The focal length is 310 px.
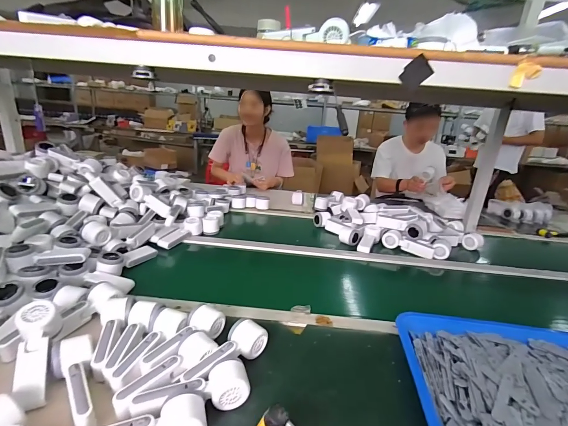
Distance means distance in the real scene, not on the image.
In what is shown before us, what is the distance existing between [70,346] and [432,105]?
5.794ft

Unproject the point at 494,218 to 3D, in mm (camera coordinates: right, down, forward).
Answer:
(1084, 29, 1607)

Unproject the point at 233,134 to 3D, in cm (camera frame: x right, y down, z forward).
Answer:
(-29.7, -45.9, 183.4)

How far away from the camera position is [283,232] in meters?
1.36

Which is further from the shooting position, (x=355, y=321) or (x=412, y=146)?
(x=412, y=146)

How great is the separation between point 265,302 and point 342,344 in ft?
1.29

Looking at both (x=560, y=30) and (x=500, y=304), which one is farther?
(x=500, y=304)

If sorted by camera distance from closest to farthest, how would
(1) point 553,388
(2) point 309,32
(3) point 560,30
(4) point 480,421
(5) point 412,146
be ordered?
(4) point 480,421 < (1) point 553,388 < (2) point 309,32 < (3) point 560,30 < (5) point 412,146

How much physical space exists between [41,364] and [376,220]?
1012 mm

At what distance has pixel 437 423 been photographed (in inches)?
17.73

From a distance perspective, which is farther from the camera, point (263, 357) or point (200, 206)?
point (200, 206)

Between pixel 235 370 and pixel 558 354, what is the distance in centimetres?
62.7

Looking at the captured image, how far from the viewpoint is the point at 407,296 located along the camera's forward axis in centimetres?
157.7

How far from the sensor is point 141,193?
1055 millimetres

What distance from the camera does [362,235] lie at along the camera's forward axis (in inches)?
44.13

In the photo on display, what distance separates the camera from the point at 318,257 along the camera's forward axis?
40.52 inches

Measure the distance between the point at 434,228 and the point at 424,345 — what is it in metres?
0.76

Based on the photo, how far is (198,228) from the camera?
1076 mm

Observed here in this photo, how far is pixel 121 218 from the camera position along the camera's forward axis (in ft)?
3.17

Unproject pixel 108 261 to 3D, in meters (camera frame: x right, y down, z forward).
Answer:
(-0.448, 0.123, 0.795)

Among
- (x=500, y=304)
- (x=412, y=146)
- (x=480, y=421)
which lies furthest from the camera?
(x=412, y=146)

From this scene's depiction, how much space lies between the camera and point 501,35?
0.90 metres

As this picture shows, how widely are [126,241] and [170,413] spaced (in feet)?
1.91
